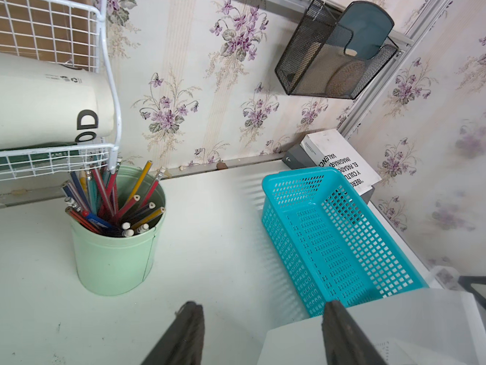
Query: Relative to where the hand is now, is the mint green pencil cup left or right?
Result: left
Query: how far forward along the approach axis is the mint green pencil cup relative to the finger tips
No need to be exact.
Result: Approximately 158 millimetres.
